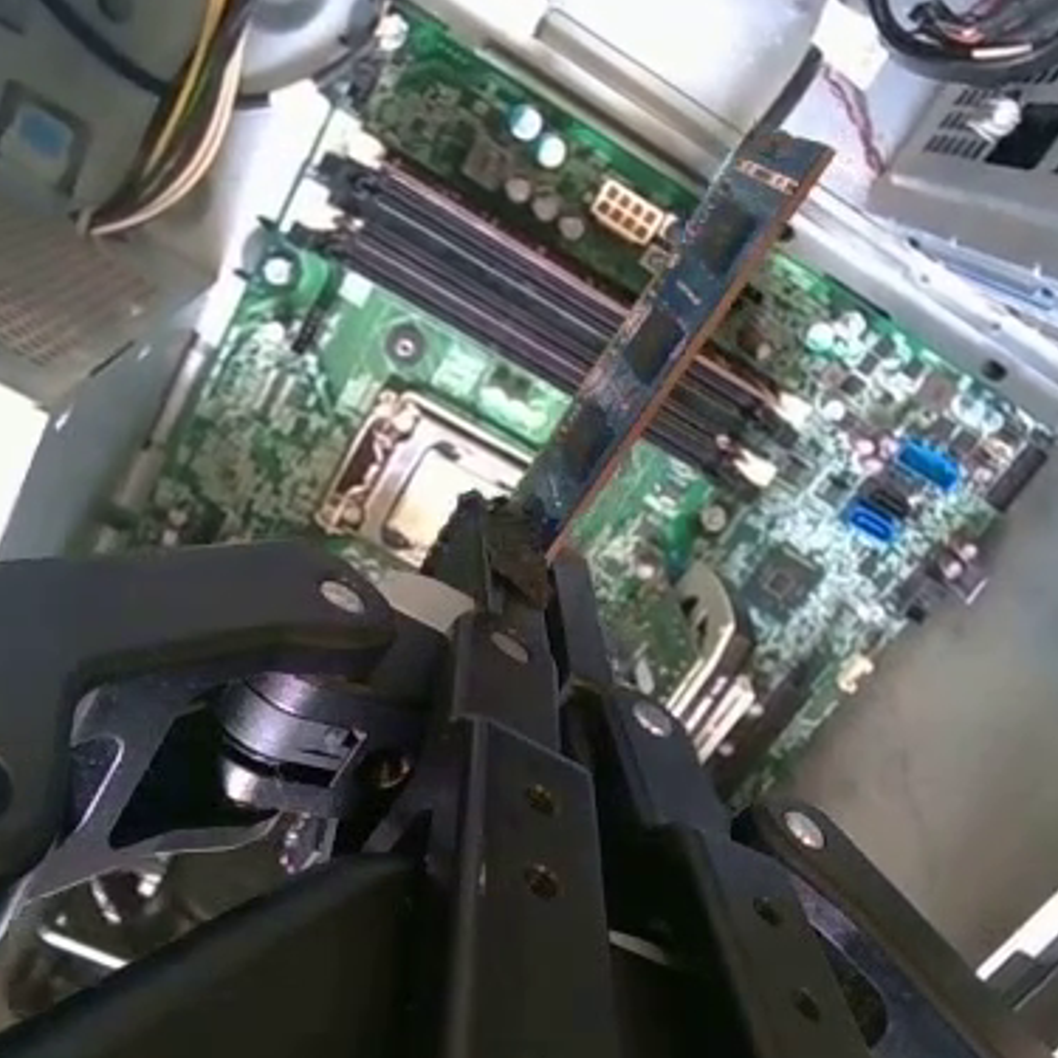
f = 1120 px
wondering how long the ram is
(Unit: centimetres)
6.2

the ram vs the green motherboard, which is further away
green motherboard

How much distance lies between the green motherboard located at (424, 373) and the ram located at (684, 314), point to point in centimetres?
20.0

